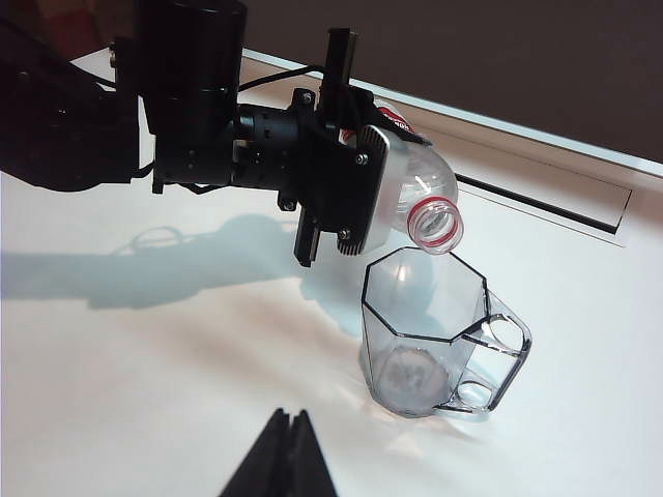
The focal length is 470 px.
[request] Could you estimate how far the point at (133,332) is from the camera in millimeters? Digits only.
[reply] 397
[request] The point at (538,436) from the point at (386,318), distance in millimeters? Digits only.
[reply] 131
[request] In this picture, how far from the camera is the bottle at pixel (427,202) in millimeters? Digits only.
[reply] 272
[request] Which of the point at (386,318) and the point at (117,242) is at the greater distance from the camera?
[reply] point at (117,242)
